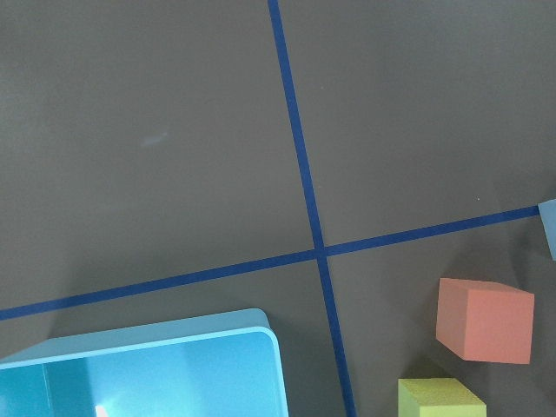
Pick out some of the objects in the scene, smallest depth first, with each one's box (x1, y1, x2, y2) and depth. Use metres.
pink cube: [436, 278, 534, 364]; 0.348 m
yellow cube: [398, 378, 486, 417]; 0.366 m
light blue plastic bin: [0, 309, 288, 417]; 0.399 m
light blue cube: [539, 199, 556, 261]; 0.408 m

